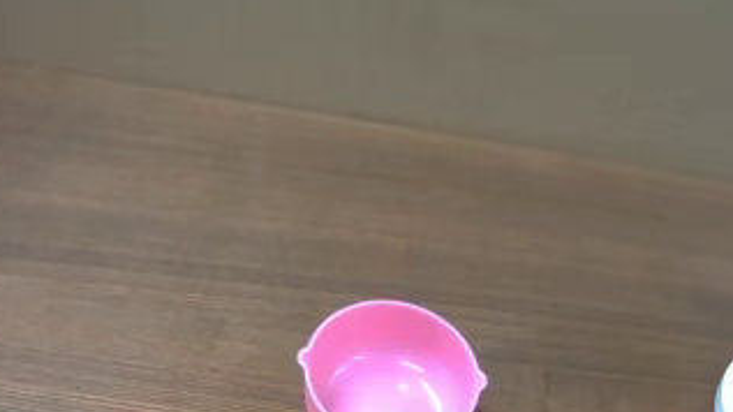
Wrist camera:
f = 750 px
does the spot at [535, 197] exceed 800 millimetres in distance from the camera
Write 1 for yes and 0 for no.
0
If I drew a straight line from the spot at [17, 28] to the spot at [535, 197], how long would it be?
436 millimetres
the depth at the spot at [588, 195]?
560 millimetres
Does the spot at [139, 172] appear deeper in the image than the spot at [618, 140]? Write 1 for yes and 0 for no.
0
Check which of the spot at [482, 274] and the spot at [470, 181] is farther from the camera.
the spot at [470, 181]
